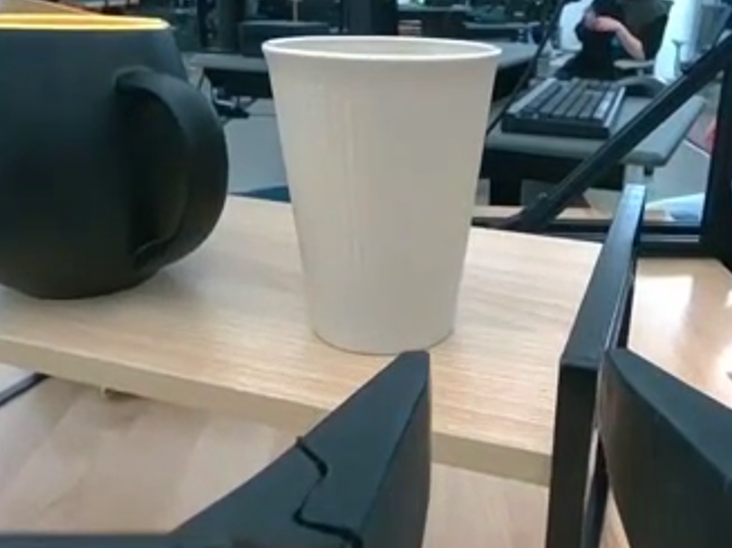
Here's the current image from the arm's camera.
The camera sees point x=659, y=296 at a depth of 26.5 inches.
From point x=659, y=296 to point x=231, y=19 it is 35.0 inches.
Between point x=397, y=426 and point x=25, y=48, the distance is 9.2 inches.
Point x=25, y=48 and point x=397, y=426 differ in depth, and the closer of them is point x=397, y=426.
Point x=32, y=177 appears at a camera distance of 10.6 inches.
